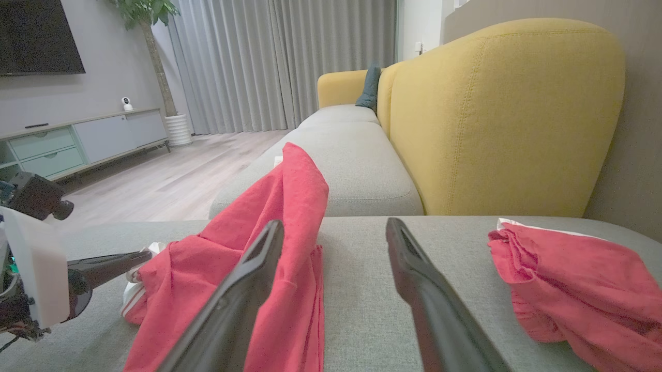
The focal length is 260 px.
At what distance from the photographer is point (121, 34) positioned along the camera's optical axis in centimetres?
258.0

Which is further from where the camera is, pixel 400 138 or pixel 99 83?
pixel 99 83

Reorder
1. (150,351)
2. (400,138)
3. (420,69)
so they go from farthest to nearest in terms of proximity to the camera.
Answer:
(400,138)
(420,69)
(150,351)

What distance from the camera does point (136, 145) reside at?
2.44 metres

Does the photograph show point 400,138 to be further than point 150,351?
Yes

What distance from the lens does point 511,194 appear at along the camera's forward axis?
0.50 metres

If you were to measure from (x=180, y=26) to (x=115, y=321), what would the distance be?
4283mm

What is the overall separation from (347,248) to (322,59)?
11.925 feet

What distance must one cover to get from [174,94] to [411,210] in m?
3.93

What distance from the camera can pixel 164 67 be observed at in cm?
319.5

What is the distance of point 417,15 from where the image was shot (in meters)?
2.06

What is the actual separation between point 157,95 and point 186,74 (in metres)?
0.65

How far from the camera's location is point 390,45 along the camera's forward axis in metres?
3.22

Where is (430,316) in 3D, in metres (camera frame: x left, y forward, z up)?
(-0.026, 0.067, -0.029)

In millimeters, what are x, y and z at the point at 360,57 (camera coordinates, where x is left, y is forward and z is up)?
(-380, 3320, 1974)

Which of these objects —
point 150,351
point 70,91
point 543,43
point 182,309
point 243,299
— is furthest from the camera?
point 70,91

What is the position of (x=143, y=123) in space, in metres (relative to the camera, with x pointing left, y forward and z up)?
(1.896, 2.523, 0.848)

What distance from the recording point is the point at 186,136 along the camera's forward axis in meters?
3.23

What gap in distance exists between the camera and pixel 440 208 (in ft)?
1.88

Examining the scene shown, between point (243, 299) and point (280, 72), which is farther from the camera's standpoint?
point (280, 72)

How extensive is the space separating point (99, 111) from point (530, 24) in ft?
10.95

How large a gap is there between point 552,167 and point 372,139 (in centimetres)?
67.7

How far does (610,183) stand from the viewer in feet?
1.52
